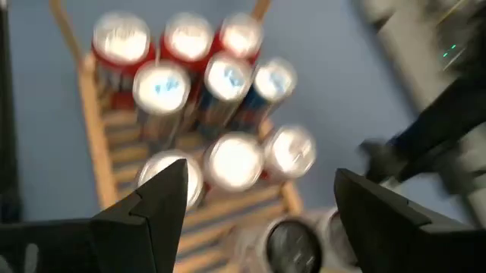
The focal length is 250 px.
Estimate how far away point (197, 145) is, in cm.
35.8
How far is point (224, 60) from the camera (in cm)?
25.9
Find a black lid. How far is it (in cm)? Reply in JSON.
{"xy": [294, 250], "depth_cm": 20.4}
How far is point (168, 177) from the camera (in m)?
0.083
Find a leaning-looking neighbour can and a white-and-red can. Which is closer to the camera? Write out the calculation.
Leaning-looking neighbour can: pixel (161, 83), depth ≈ 23.4 cm
White-and-red can: pixel (238, 37), depth ≈ 28.8 cm
Comparison: 23.4 < 28.8
Closer: leaning-looking neighbour can
